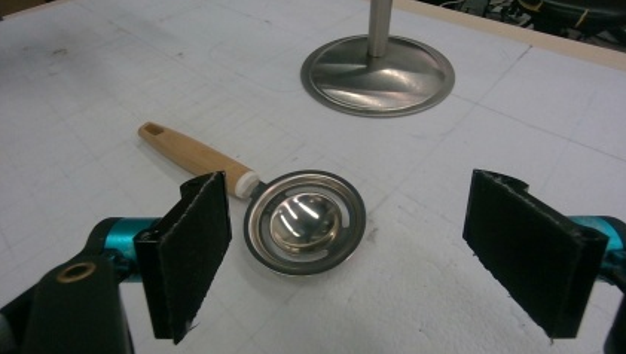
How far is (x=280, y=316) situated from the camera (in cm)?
16.7

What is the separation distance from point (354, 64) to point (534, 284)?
0.889 feet

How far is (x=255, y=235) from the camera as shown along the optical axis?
0.187m

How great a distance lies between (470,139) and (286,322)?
0.617 feet

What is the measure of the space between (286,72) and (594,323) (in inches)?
11.65

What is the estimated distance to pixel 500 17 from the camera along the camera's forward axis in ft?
5.610

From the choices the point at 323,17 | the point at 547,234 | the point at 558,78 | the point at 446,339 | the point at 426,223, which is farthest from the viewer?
the point at 323,17

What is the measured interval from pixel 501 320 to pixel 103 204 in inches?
10.03

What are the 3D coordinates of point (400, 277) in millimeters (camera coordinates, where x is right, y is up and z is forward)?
(48, -55, 177)

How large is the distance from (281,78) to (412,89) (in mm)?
127

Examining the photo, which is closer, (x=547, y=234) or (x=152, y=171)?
(x=547, y=234)

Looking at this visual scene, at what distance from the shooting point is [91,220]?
0.709 feet

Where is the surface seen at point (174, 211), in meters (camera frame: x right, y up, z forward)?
(-0.032, -0.008, 0.076)

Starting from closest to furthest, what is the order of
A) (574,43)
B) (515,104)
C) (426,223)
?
(426,223) → (515,104) → (574,43)

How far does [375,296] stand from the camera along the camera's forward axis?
0.171 metres

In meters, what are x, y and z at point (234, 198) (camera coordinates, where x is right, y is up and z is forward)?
(-0.054, -0.015, 0.221)

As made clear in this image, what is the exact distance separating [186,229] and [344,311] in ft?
0.387

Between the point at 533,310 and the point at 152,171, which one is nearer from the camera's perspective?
the point at 533,310

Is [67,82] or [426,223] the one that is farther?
[67,82]

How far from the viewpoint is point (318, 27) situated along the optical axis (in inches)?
15.46

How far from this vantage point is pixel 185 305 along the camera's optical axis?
7.3 centimetres

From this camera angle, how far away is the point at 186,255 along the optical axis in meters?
0.074

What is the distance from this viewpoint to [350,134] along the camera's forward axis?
25.9 cm
